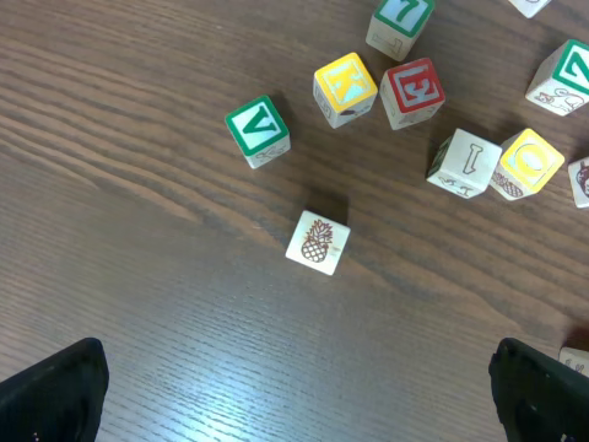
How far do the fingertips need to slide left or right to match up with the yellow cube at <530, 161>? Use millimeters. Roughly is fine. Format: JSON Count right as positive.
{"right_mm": 140}

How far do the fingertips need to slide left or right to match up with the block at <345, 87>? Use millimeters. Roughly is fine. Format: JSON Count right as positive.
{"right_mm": 31}

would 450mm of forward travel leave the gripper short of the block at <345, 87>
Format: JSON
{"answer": false}

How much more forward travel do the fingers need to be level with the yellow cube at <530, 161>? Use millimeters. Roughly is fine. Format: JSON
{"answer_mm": 157}

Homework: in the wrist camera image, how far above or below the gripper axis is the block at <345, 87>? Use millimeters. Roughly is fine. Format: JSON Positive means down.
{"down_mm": -38}

